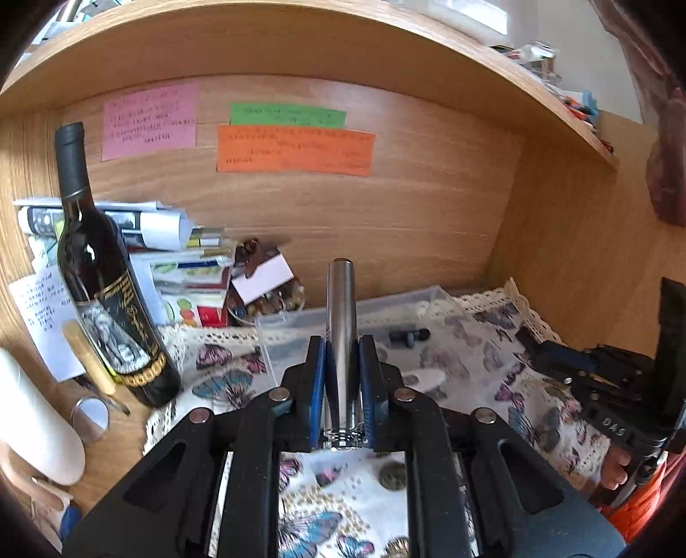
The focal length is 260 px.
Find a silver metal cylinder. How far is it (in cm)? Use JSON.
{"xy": [344, 411], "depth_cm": 9.3}
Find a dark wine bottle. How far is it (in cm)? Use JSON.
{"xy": [132, 349], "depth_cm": 17.4}
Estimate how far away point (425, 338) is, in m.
0.364
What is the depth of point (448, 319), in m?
0.418
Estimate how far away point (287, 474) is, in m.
0.190
